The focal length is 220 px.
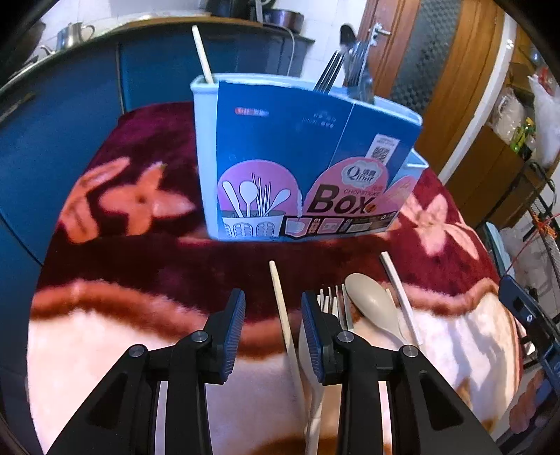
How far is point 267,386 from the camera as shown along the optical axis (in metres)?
0.11

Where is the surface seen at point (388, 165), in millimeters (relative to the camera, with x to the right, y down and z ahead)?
(76, -50, 125)

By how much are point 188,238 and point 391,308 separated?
0.548 ft

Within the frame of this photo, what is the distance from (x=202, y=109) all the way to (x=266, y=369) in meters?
0.15

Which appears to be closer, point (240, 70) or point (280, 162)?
point (280, 162)

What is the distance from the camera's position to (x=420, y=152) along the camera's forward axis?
3.780 feet

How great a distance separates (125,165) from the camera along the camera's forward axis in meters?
0.20

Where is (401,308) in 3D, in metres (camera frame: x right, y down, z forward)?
(0.104, 0.057, 0.150)

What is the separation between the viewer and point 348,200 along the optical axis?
0.15 meters

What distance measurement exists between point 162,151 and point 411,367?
0.965 feet

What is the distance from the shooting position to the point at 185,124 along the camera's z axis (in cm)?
27.1

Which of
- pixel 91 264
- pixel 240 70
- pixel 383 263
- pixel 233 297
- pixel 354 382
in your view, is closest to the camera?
pixel 354 382

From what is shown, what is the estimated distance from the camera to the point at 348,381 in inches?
2.16

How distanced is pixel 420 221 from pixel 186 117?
1.280ft

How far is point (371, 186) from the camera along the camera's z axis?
13.8 centimetres

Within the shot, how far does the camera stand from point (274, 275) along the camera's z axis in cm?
14.8

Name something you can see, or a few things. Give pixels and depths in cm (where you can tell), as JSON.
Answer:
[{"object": "single pale chopstick", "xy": [203, 52]}, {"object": "loose chopstick", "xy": [280, 308], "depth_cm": 13.5}, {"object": "utensil box", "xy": [298, 168], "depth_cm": 11.9}, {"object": "beige spoon", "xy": [370, 304], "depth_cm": 14.2}, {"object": "fork", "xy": [329, 298], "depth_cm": 14.6}, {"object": "blanket", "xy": [139, 265], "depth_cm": 13.7}]

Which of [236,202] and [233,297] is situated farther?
[236,202]
